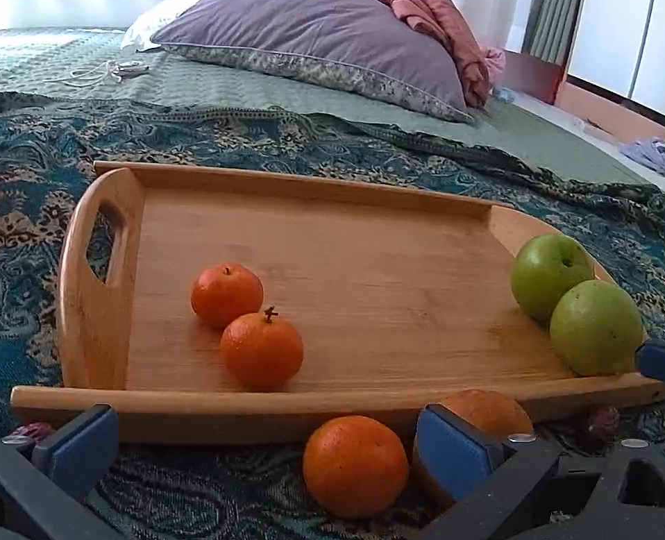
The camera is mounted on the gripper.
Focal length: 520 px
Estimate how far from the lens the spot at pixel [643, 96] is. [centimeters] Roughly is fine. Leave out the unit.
132
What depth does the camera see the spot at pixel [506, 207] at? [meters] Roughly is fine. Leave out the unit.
0.46
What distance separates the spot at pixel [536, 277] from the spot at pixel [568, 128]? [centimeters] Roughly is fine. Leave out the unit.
117
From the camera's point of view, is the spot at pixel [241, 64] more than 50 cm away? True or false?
True
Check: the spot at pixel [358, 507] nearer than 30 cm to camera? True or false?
True
